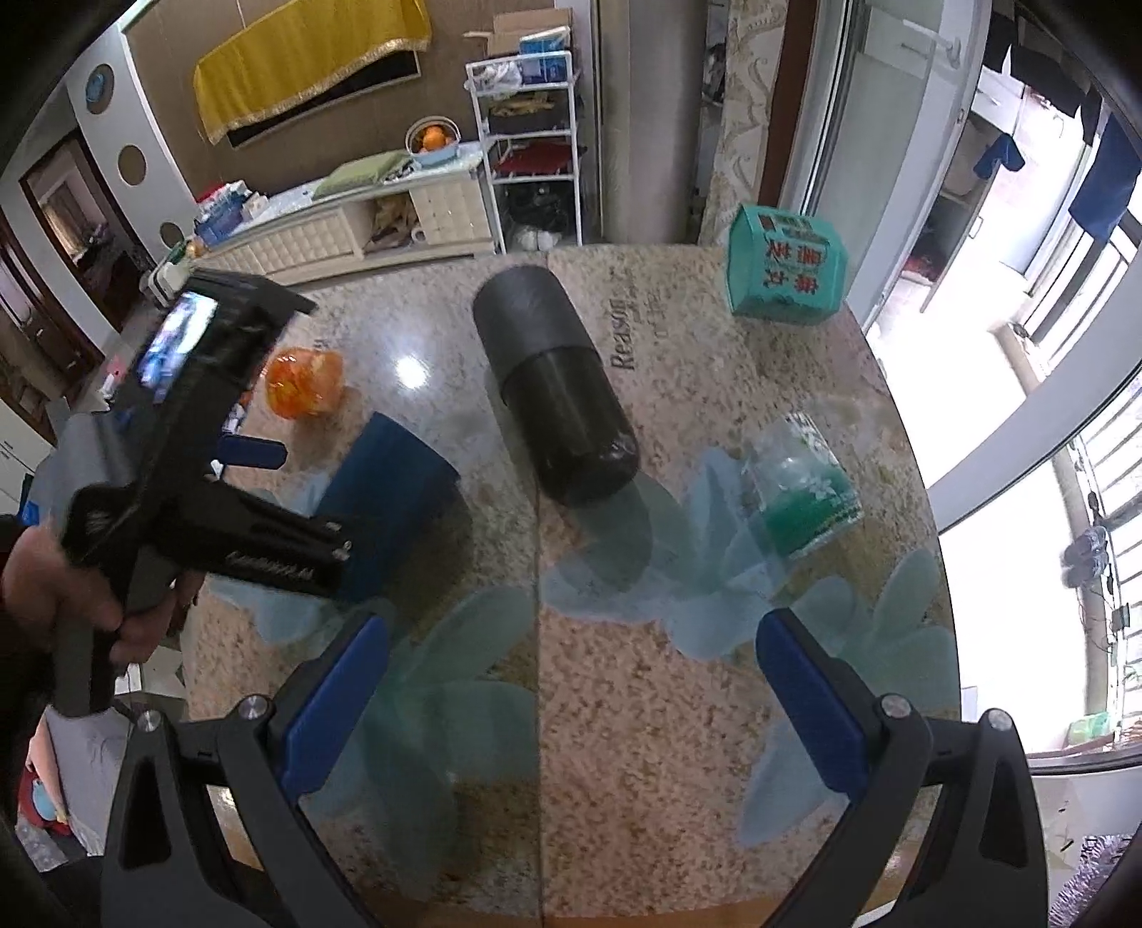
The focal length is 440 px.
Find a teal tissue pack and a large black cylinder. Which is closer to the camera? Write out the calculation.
Teal tissue pack: at (783, 260), depth ≈ 29.1 cm
Large black cylinder: at (557, 399), depth ≈ 26.0 cm
Depths: 26.0 < 29.1
Answer: large black cylinder
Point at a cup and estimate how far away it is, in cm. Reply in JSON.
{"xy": [392, 500], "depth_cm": 24.9}
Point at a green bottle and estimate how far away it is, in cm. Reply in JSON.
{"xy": [798, 486], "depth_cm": 23.4}
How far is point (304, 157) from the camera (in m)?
1.292
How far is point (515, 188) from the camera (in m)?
1.379
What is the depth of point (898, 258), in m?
0.636
